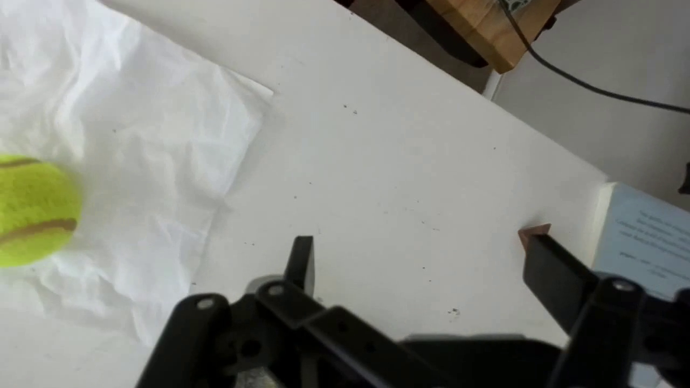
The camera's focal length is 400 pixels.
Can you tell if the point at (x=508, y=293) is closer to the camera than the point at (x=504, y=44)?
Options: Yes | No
Yes
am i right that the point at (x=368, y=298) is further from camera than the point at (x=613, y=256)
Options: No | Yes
No
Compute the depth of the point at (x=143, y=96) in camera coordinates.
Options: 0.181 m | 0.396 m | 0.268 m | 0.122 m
0.268 m
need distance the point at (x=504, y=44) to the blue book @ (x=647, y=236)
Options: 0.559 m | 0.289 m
0.289 m
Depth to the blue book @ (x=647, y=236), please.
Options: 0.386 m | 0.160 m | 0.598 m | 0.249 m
0.386 m
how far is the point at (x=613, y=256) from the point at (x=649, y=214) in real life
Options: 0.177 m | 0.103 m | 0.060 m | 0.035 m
0.060 m
